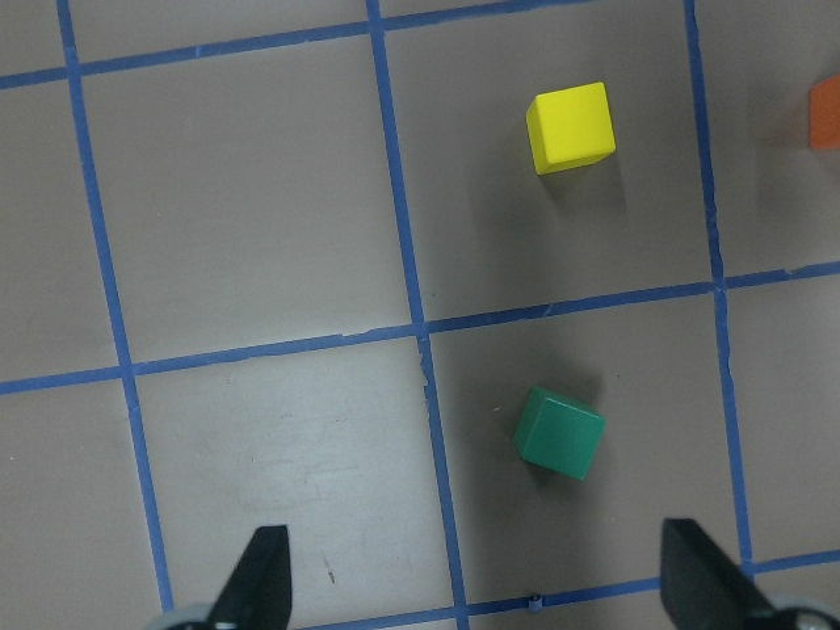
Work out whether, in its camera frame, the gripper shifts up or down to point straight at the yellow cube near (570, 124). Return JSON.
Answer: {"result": "up"}
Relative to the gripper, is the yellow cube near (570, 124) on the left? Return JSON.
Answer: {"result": false}
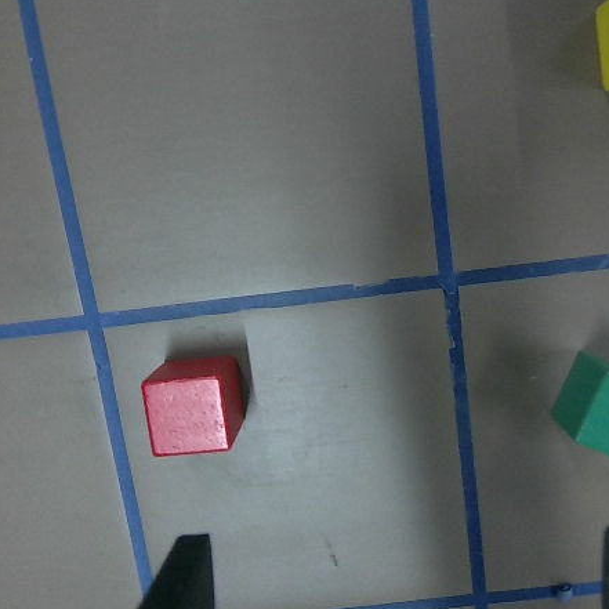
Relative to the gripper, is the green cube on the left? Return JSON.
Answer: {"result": false}
